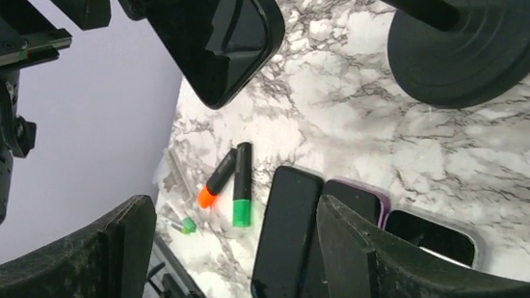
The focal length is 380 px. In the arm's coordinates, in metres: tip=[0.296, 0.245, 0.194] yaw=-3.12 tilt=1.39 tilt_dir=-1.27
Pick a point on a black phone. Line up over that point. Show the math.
Black phone: at (439, 239)
Going straight down, the gripper lands at: (465, 236)
Error right in the image ≈ -0.017 m
Error up in the image ≈ 0.000 m
Image right, in the arm's axes = (cos(yaw), sin(yaw)) = (cos(-3.12), sin(-3.12)) = (-1.000, -0.022)
Image up, in the arm's axes = (-sin(yaw), cos(yaw)) = (0.022, -1.000)
Move = error right × image right + error up × image up = -0.017 × (-1.000, -0.022) + 0.000 × (0.022, -1.000) = (0.017, 0.000) m
Target = tip + move = (0.296, 0.245) + (0.017, 0.000) = (0.313, 0.245) m
Distance to move = √(0.017² + 0.000²) = 0.017 m
Lined up to begin with (within 0.02 m)? 0.017 < 0.02, so yes
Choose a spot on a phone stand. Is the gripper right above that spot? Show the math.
Phone stand: at (471, 31)
Going straight down, the gripper lands at: (465, 236)
Error right in the image ≈ 0.039 m
Error up in the image ≈ 0.123 m
Image right, in the arm's axes = (cos(yaw), sin(yaw)) = (cos(-3.12), sin(-3.12)) = (-1.000, -0.022)
Image up, in the arm's axes = (-sin(yaw), cos(yaw)) = (0.022, -1.000)
Move = error right × image right + error up × image up = 0.039 × (-1.000, -0.022) + 0.123 × (0.022, -1.000) = (-0.036, -0.124) m
Target = tip + move = (0.296, 0.245) + (-0.036, -0.124) = (0.260, 0.121) m
Distance to move = √((-0.036)² + (-0.124)²) = 0.129 m
Lined up (within 0.02 m)? 0.129 ≥ 0.02, so no
